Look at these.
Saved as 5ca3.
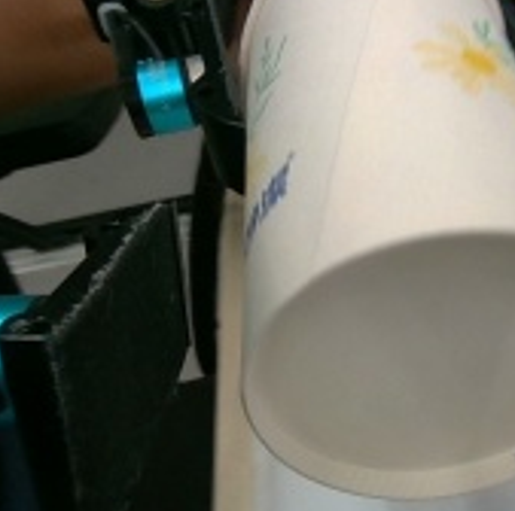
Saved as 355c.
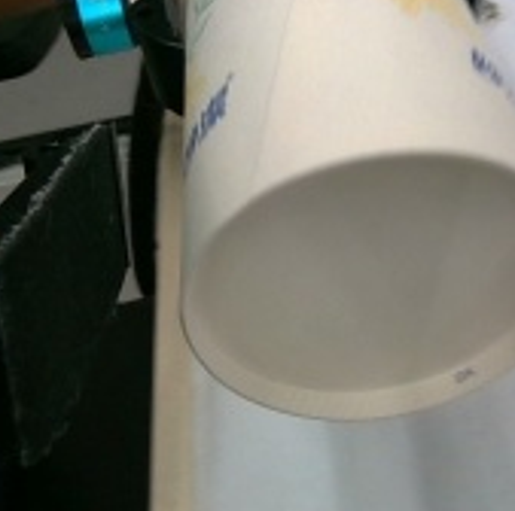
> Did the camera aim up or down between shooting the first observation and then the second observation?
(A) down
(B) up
A
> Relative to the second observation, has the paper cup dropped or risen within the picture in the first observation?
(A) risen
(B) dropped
B
